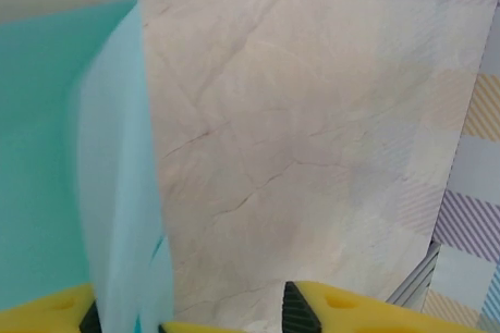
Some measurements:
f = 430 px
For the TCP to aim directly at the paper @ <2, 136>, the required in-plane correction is 5.6 centimetres left and 2.0 centimetres up.
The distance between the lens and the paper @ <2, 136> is 12.2 centimetres.
